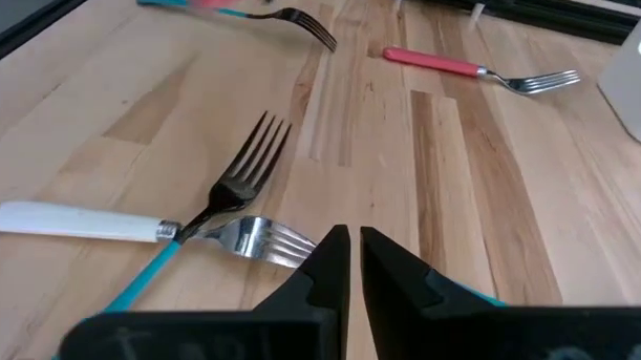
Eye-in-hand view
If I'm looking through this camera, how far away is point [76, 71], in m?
0.261 metres
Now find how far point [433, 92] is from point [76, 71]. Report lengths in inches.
11.8 inches
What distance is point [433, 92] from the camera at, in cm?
31.9 centimetres
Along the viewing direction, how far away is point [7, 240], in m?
0.174 metres
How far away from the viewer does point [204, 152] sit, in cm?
23.0 centimetres
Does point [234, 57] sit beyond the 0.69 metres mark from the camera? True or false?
false
